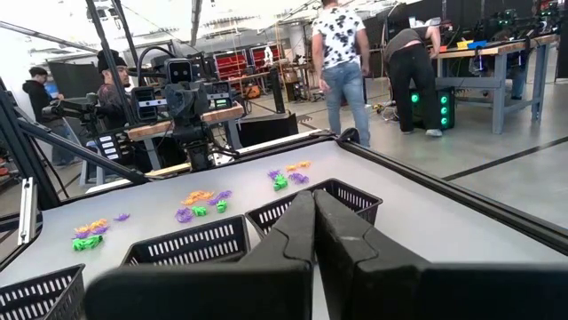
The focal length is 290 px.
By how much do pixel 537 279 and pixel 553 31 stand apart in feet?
13.150

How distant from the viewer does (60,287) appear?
358 mm

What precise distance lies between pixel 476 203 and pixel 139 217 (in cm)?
59.1

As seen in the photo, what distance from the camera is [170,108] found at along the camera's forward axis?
549 millimetres

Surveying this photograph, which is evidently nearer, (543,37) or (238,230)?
(238,230)

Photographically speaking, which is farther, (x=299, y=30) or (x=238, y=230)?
(x=299, y=30)

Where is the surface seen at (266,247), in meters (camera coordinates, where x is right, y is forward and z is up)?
(-0.004, 0.064, -0.020)

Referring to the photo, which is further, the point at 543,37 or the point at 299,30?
the point at 299,30

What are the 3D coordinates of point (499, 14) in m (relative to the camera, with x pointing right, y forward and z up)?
(2.177, 2.886, 1.464)

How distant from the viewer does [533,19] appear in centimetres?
278.3

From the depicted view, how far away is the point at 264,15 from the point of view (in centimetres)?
484.5

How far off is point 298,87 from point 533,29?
11.145ft

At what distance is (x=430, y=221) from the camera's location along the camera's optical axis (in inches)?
15.39

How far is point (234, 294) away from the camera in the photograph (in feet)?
0.113

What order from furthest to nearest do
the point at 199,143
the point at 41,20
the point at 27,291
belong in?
the point at 41,20 → the point at 199,143 → the point at 27,291

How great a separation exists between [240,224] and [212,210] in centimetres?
17.3

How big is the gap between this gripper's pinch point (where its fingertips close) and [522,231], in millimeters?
363

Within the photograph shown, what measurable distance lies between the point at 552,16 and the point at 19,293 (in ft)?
13.435

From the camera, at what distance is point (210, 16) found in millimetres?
4622

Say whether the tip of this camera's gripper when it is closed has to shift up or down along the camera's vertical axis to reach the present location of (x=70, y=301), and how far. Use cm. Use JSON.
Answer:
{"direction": "down", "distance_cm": 14.0}

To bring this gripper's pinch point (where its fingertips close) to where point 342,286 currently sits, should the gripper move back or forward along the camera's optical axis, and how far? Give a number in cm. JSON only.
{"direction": "back", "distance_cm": 3.7}

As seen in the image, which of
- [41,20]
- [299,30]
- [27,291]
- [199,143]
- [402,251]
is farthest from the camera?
[299,30]

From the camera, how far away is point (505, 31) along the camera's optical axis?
9.367 ft

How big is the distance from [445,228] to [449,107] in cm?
332.6

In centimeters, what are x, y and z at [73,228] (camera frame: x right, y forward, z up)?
(-43.4, 58.8, -14.0)

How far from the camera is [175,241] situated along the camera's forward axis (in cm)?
37.9

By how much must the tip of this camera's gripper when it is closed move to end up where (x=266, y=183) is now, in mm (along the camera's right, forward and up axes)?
(-48, 515, -33)
